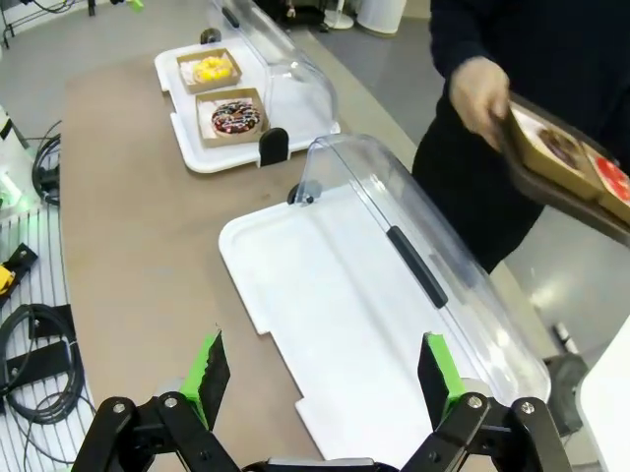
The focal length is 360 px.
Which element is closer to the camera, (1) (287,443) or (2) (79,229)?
(1) (287,443)

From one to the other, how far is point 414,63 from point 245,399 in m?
3.015

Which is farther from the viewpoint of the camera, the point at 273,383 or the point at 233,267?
the point at 233,267

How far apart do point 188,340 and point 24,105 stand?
2.561 meters

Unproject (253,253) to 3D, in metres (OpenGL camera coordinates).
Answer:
(-0.093, -0.013, -0.531)

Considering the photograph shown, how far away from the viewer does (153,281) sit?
488 mm

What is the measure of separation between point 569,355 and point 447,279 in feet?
3.968

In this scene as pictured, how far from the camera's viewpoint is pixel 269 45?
0.525m

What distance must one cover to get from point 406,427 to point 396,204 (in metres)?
0.298

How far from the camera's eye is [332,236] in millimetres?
569

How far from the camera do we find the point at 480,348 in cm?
31.2

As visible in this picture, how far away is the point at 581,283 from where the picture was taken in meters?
1.802

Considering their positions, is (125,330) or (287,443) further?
(125,330)

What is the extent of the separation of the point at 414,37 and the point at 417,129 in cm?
154.2

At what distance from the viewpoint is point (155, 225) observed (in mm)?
535

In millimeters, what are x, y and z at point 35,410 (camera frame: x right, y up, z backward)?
(-511, -303, -451)

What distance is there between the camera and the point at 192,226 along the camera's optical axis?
546 mm

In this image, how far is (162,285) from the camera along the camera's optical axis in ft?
1.603

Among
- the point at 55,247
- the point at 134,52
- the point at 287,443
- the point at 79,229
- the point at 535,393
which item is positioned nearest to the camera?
the point at 535,393

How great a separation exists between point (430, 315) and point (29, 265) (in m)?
0.795

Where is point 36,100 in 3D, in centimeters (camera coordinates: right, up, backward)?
(-196.4, 101.7, -180.2)

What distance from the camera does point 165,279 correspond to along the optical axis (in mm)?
494

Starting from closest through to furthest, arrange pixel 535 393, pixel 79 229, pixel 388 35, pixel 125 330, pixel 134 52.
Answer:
pixel 535 393
pixel 125 330
pixel 79 229
pixel 134 52
pixel 388 35
